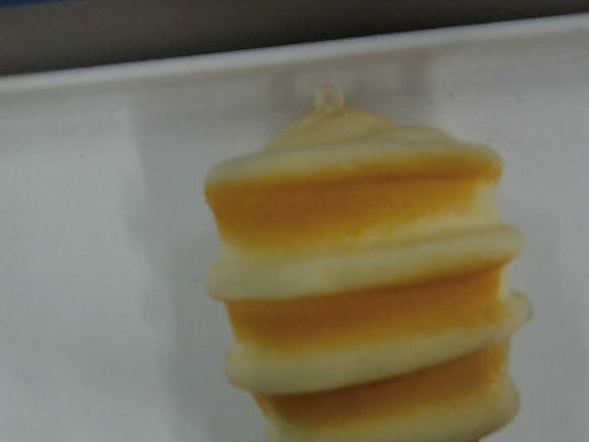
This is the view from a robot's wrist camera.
Prompt: Compute the depth of pixel [383, 357] in camera coordinates. Measure in millimeters.
Response: around 111 mm

Prompt: Which is the more distant of pixel [445, 349] and pixel [559, 213]?
Response: pixel [559, 213]

Prompt: how much farther is pixel [364, 110] compared to pixel [468, 293]
Measure in millimeters.
Response: around 31 mm

Prompt: does pixel [341, 176] sit further than 270 mm away from the lens
Reply YES or NO.
Response: NO

